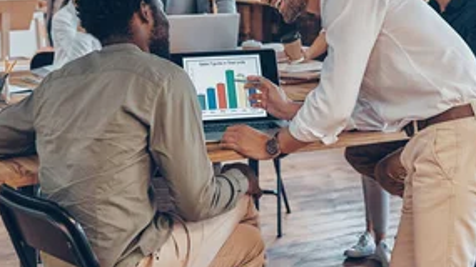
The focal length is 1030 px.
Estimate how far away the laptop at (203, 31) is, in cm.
397.5
